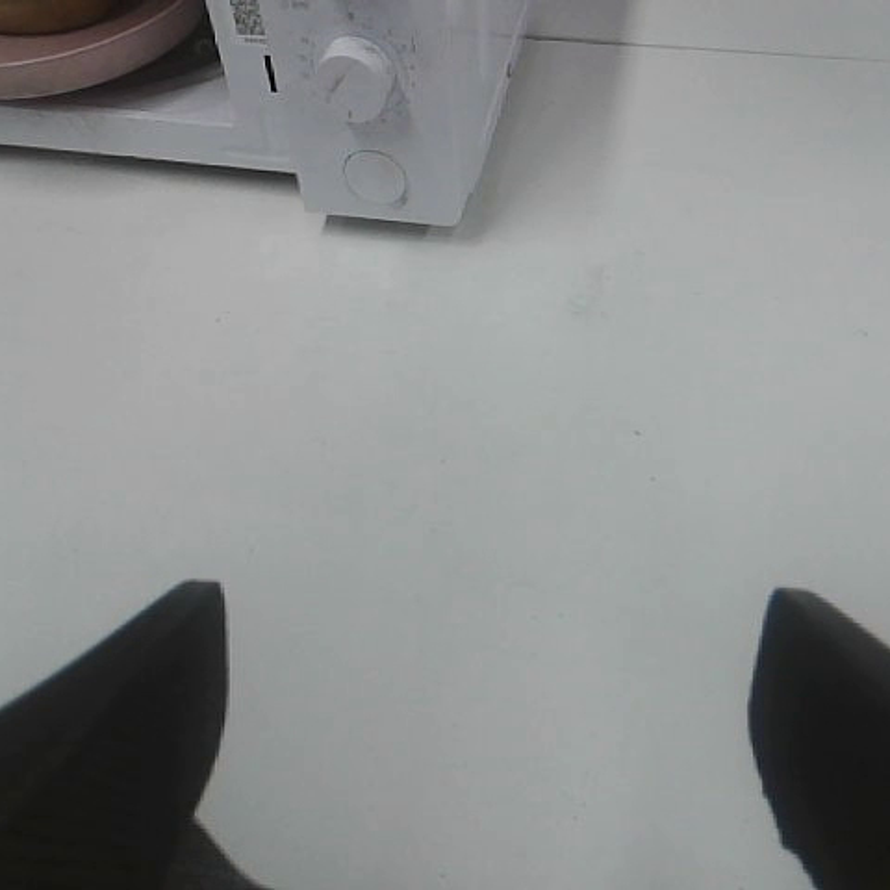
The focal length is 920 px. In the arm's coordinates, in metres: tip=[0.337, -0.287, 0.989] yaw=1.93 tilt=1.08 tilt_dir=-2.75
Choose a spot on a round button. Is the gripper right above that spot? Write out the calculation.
Round button: at (355, 73)
Where the gripper would land: below the picture
Error right in the picture ~ -0.066 m
Error up in the picture ~ 0.354 m
Picture right, in the arm's axes = (cos(yaw), sin(yaw)) = (cos(1.93), sin(1.93)) = (-0.352, 0.936)
Picture up, in the arm's axes = (-sin(yaw), cos(yaw)) = (-0.936, -0.352)
Move = error right * picture right + error up * picture up = -0.066 * (-0.352, 0.936) + 0.354 * (-0.936, -0.352) = (-0.308, -0.186) m
New position = tip + move = (0.337, -0.287) + (-0.308, -0.186) = (0.029, -0.473) m
Distance to move = sqrt((-0.308)**2 + (-0.186)**2) = 0.360 m
Lined up (within 0.02 m)? 0.360 >= 0.02, so no
